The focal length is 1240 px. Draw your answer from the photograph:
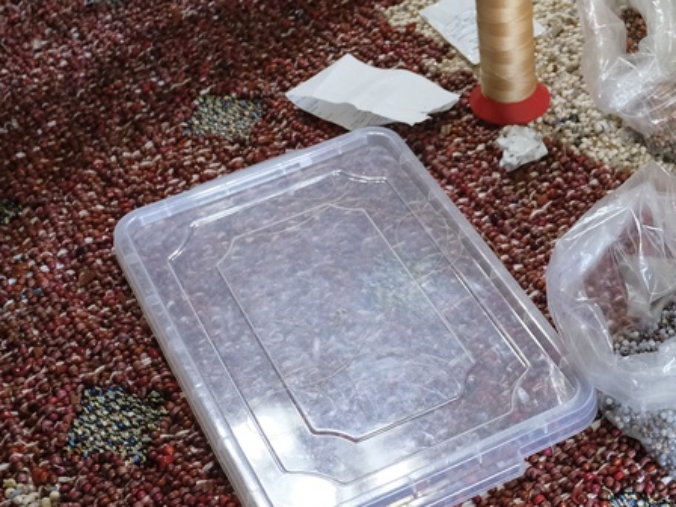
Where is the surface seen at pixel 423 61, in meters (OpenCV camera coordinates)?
(0.08, -0.18, 1.19)

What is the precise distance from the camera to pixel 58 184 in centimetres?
114

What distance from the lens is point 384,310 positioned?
97 centimetres

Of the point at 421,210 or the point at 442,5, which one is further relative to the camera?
the point at 442,5

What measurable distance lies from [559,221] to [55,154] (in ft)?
1.51

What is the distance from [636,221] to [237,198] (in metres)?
0.35

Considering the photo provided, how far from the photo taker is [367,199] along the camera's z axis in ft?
3.51

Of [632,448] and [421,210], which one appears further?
[421,210]

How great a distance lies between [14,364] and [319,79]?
38cm

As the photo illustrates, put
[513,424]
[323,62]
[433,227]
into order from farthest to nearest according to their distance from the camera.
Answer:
1. [323,62]
2. [433,227]
3. [513,424]

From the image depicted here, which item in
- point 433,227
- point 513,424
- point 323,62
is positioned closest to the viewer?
point 513,424

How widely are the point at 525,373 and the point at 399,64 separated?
0.40 meters

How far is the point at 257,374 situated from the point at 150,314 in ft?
0.38

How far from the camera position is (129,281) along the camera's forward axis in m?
1.05

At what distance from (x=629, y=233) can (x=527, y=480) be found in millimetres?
205

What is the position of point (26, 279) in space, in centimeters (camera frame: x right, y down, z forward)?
(-25, 2, 107)

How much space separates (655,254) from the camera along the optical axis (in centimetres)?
92

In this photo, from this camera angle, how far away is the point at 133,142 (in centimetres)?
116

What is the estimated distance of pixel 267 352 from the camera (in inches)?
37.5

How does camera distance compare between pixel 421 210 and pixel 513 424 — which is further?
pixel 421 210

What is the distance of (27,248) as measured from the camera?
109cm

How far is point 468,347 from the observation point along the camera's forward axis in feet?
3.06

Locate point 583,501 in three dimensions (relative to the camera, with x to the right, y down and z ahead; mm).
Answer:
(171, 174, 856)
